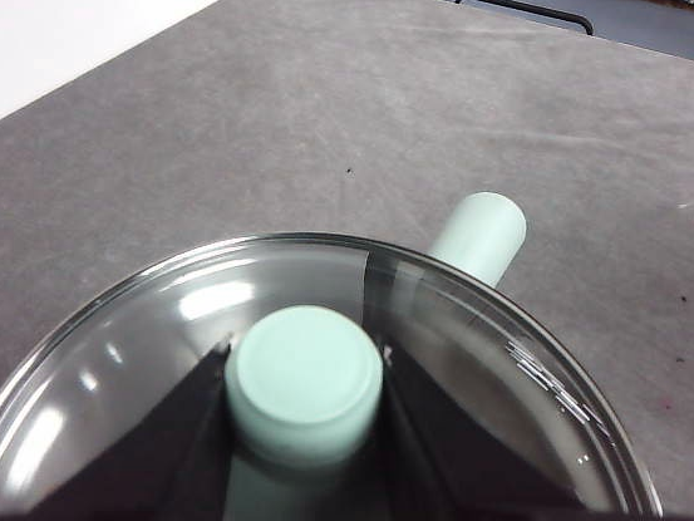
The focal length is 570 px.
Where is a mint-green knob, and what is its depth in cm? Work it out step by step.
Pixel: (304, 369)
Edges: (284, 463), (319, 306)
Size in the image = √((319 − 284)² + (463 − 306)²) = 161 px
Real size ≈ 3.1 cm
Distance = focal length × real size ÷ size in the image = 570 × 3.1 ÷ 161 = 11.0 cm
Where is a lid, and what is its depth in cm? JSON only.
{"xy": [92, 379], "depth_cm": 16.2}
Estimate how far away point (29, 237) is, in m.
0.39
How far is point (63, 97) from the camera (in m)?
0.52
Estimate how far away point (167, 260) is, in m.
0.18
